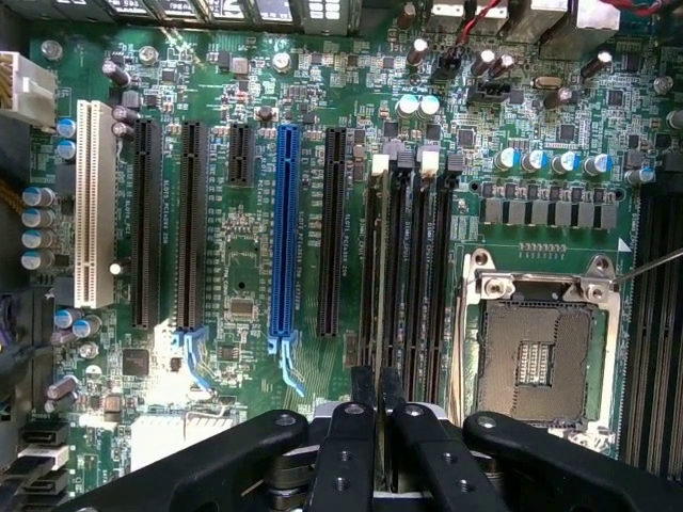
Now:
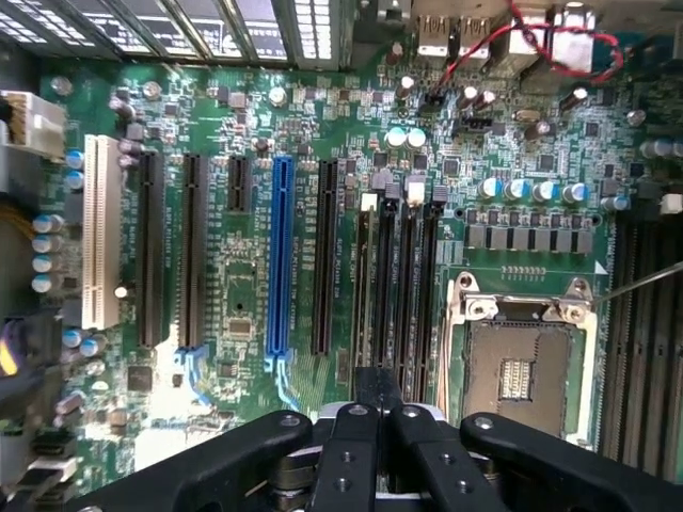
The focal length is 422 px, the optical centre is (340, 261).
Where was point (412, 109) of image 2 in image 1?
[425, 75]
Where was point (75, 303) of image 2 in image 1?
[66, 281]
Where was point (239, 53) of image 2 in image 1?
[241, 15]
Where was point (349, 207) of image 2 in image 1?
[358, 180]
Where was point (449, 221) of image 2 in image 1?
[464, 195]
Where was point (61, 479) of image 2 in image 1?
[53, 467]
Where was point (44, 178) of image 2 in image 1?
[34, 149]
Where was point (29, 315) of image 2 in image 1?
[17, 292]
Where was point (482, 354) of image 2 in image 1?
[499, 336]
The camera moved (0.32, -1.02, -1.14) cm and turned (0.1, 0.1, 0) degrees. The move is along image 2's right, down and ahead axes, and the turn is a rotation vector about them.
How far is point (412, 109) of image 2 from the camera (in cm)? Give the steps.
In image 1: (425, 75)
Lens distortion: small
Corrected for the turn = (425, 75) rotated by (-0.1, -0.1, 0) degrees = (424, 76)
Shift in y = 76 − 109 = -33 px
Pixels from centre = 76 − 261 = -185 px
Depth = (focal length × move down − pixels from centre × move ahead) ÷ shift = (422 × (-1.02) − (-185) × (-1.14)) ÷ (-33) = (-430.44 − 210.9) ÷ (-33) = -641.34 ÷ (-33) = 19.4 cm
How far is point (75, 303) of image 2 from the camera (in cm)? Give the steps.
In image 1: (66, 281)
Lens distortion: small
Corrected for the turn = (66, 281) rotated by (-0.1, -0.1, 0) degrees = (65, 282)
Shift in y = 282 − 303 = -21 px
Pixels from centre = 282 − 261 = 21 px
Depth = (focal length × move down − pixels from centre × move ahead) ÷ shift = (422 × (-1.02) − 21 × (-1.14)) ÷ (-21) = (-430.44 − (-23.94)) ÷ (-21) = -406.5 ÷ (-21) = 19.4 cm
